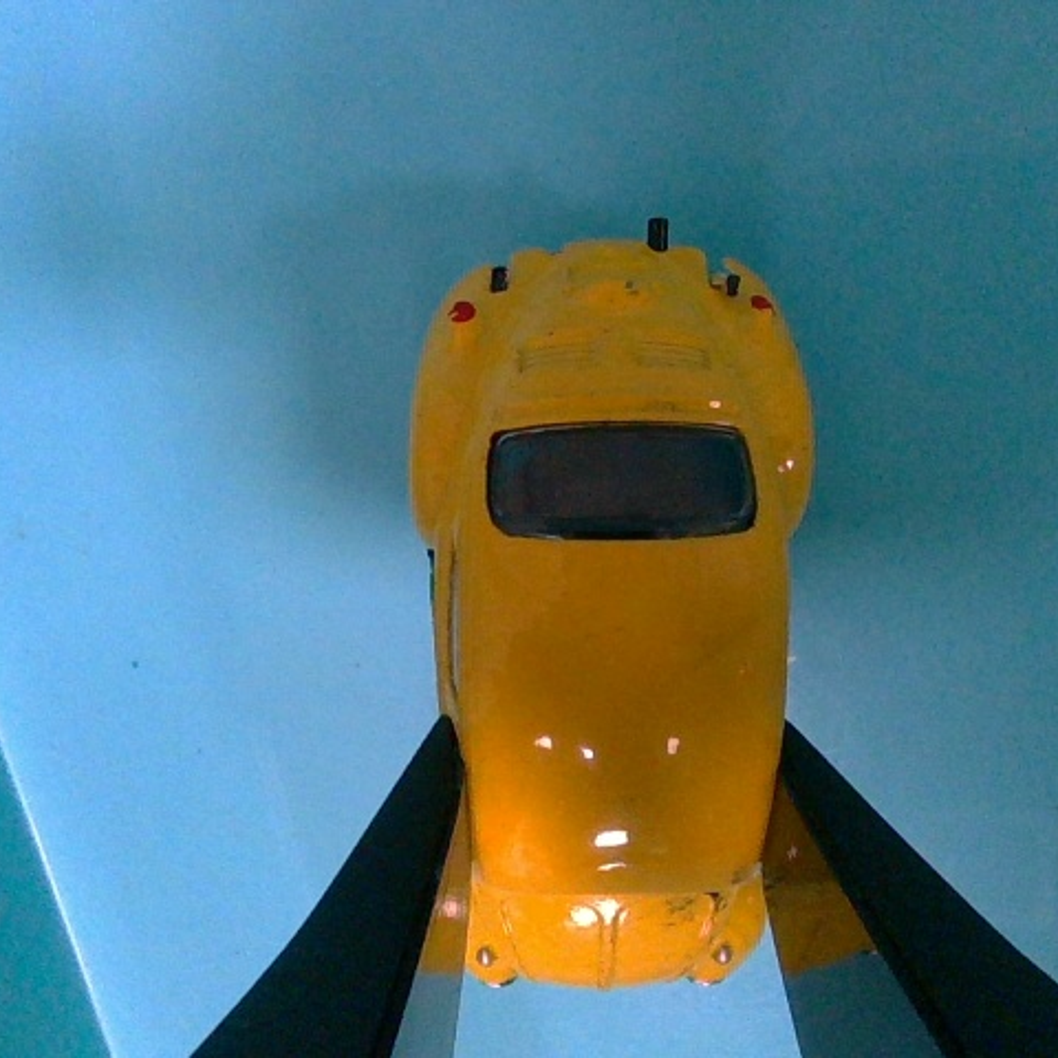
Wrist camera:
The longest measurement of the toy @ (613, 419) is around 8.3 centimeters.
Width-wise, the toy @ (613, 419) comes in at 3.6 centimeters.
